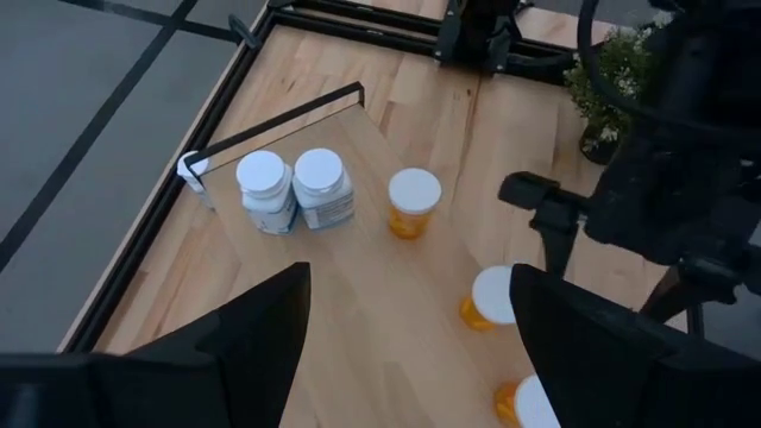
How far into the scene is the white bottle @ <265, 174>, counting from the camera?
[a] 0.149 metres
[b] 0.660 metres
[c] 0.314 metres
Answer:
c
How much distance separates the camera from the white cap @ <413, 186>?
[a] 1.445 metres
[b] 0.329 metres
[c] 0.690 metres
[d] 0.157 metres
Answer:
b
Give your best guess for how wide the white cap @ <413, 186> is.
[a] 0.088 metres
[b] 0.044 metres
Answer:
b
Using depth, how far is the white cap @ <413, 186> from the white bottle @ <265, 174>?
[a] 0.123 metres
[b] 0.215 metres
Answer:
a
